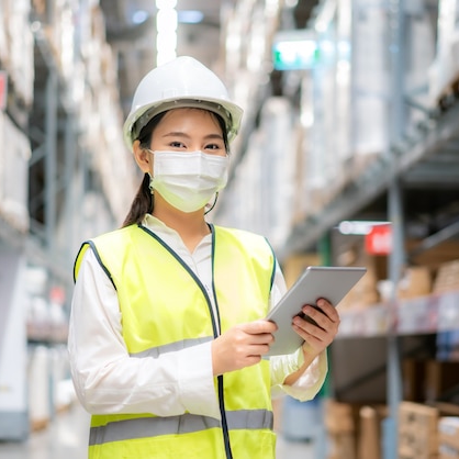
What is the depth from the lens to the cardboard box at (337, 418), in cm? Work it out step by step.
Edge pixels: (333, 400), (333, 433)
True span across the line of sight: about 25.5 cm
Apparent span = 433 - 400 = 33 px
Focal length: about 990 px
Distance = focal length * true span / apparent span = 990 * 25.5 / 33 = 765.0 cm
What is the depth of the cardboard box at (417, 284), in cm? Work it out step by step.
Edge pixels: (397, 284), (432, 284)
True span across the line of sight: about 20.5 cm
Apparent span = 432 - 397 = 35 px
Distance = focal length * true span / apparent span = 990 * 20.5 / 35 = 579.9 cm
